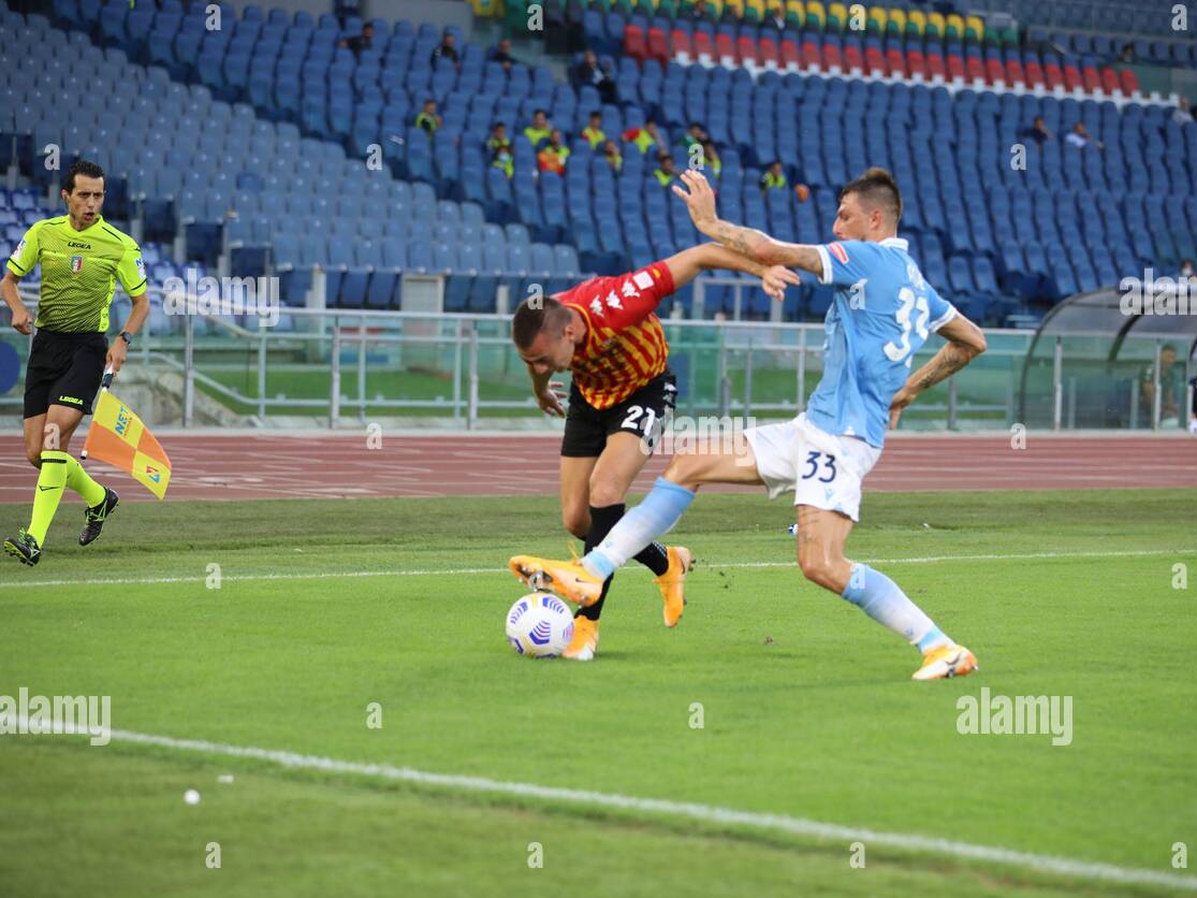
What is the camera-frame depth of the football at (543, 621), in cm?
850.8
